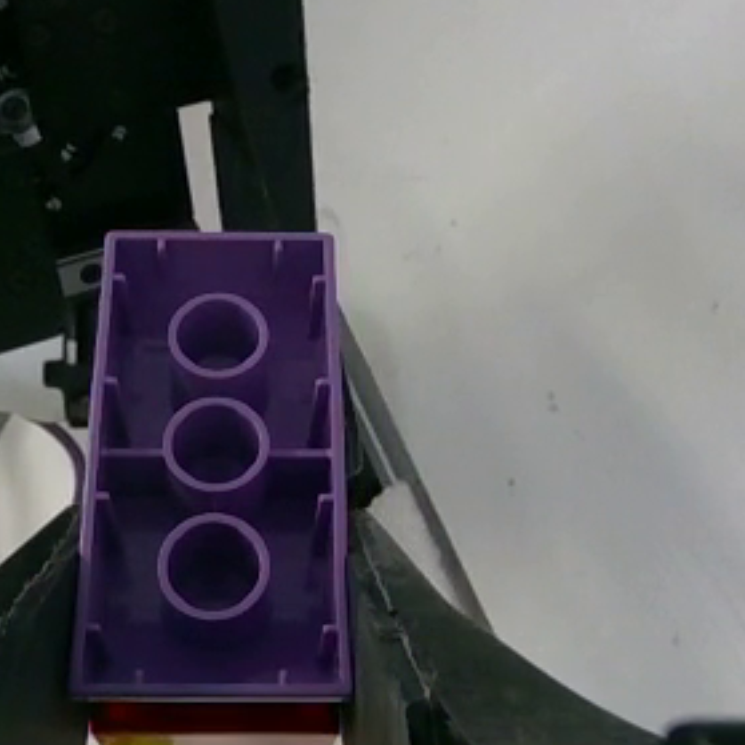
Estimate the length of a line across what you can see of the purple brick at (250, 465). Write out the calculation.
Real size ~ 3.1 cm
Edges: (92, 465), (343, 465)
Size in the image = 343 - 92 = 251 px
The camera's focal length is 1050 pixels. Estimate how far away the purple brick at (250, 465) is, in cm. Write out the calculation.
Distance = focal length * real size / size in the image = 1050 * 3.1 / 251 = 13.0 cm
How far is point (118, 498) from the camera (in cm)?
13.4
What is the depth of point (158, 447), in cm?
13.7
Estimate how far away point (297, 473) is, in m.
0.131
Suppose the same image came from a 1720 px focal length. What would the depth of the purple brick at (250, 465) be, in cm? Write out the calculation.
Distance = focal length * real size / size in the image = 1720 * 3.1 / 251 = 21.2 cm
